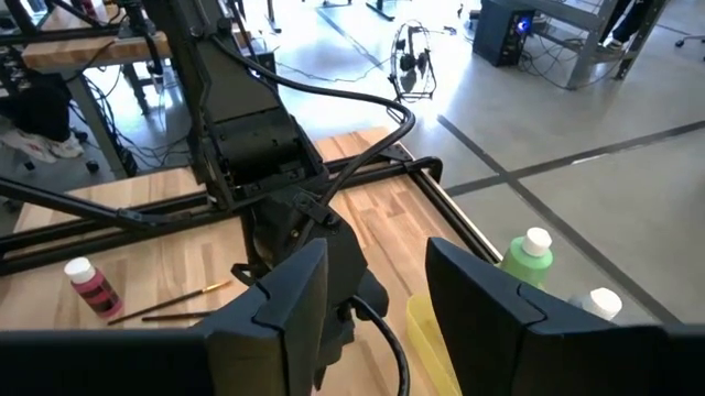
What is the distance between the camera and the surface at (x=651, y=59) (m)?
3.34
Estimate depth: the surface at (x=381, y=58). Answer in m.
3.21
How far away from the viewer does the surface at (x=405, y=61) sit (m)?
2.43
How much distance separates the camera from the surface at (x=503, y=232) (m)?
1.75
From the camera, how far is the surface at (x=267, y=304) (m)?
0.07
